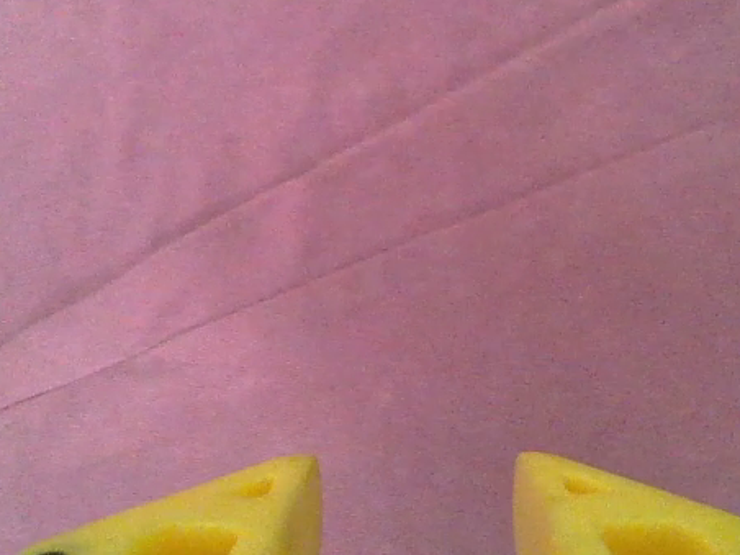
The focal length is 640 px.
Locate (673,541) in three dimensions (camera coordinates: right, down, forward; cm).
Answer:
(3.4, 2.9, 7.0)

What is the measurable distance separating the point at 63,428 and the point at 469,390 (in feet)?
0.346

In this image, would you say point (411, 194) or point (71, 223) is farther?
point (71, 223)

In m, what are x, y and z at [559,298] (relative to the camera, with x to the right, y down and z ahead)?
(0.037, 0.004, 0.123)

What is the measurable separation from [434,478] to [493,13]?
96 millimetres

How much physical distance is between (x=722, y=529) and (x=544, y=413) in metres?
0.060

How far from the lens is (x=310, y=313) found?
0.466 feet

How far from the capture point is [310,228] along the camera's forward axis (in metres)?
0.140

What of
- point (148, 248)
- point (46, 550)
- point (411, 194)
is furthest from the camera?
point (148, 248)

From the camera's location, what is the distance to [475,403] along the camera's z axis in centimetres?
13.1

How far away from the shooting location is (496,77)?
123 millimetres

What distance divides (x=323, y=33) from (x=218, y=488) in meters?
0.094

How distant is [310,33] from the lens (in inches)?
5.32

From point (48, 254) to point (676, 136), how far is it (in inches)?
5.81

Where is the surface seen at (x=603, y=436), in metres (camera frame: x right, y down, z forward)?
(0.046, 0.031, 0.123)

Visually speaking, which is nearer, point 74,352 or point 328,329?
point 328,329

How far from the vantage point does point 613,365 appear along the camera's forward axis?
121 mm

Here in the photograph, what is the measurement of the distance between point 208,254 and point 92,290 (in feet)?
0.112

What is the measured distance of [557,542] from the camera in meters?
0.068

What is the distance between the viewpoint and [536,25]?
11.9cm

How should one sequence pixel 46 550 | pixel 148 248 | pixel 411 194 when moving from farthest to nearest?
pixel 148 248 → pixel 411 194 → pixel 46 550

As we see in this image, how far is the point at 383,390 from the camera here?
5.44 inches
